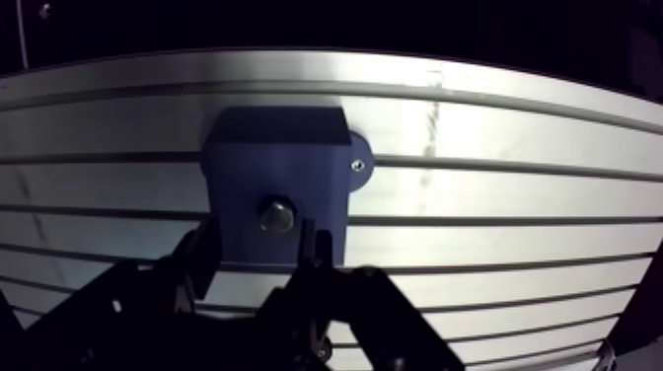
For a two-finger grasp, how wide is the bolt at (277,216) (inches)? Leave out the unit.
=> 0.7
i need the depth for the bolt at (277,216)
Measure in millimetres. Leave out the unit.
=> 189
